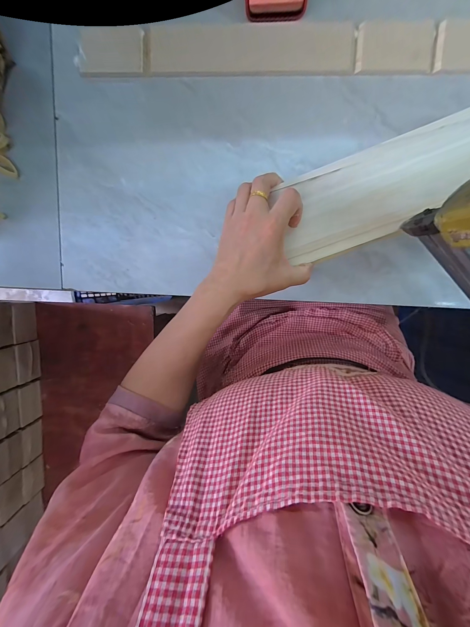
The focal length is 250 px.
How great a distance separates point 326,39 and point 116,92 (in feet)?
0.956

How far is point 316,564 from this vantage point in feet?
0.391

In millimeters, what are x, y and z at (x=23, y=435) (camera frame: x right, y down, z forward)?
(-534, 307, 627)

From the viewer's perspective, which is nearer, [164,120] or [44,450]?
[164,120]

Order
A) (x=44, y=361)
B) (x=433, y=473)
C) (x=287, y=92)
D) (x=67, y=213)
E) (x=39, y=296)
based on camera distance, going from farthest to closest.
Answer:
(x=39, y=296), (x=44, y=361), (x=67, y=213), (x=287, y=92), (x=433, y=473)

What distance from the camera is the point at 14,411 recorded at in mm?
603

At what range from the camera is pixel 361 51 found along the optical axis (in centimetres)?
32.4

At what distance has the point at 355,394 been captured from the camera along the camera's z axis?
185mm

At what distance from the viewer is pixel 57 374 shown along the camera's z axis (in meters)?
0.690

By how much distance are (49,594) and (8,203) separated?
0.479 meters

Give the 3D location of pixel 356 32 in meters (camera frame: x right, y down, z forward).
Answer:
(0.157, -0.365, 0.322)

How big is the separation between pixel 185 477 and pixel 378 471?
12.2 centimetres

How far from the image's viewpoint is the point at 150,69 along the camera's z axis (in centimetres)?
34.2

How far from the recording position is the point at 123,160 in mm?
366

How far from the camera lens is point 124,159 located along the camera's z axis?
1.198 feet

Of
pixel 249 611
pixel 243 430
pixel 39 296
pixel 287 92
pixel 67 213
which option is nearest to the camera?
pixel 249 611

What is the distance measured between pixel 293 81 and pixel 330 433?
0.428 m

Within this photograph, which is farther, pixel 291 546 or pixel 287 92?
pixel 287 92

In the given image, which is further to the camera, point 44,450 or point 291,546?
point 44,450

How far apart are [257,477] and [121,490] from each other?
137 millimetres

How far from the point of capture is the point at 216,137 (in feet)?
1.160

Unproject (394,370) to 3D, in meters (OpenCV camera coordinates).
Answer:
(0.238, 0.085, 0.371)

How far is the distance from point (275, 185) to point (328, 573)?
1.062ft
